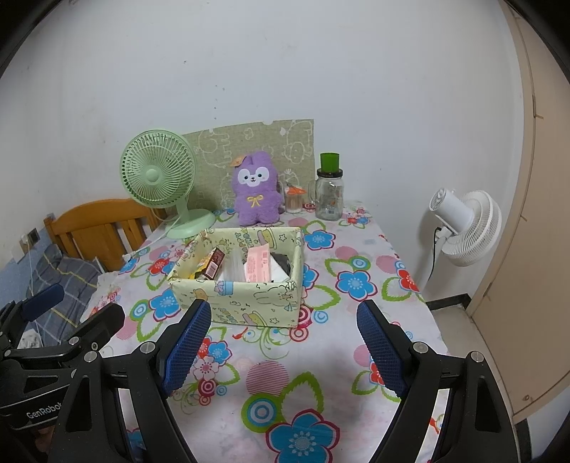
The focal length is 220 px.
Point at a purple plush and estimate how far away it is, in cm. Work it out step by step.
Position in the image: (254, 180)
Edges: (233, 190), (276, 186)
Apparent size = √((276 − 233)² + (190 − 186)²) = 43 px
Physical size ≈ 12.4 cm
Distance = focal length × physical size ÷ apparent size = 220 × 12.4 ÷ 43 = 63.4 cm
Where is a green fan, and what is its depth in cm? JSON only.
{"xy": [157, 161], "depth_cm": 43.6}
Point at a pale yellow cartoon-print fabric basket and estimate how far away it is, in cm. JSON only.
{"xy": [236, 302], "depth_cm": 29.7}
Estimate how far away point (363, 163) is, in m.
0.66
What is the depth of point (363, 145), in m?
0.62
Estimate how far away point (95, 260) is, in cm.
80.7
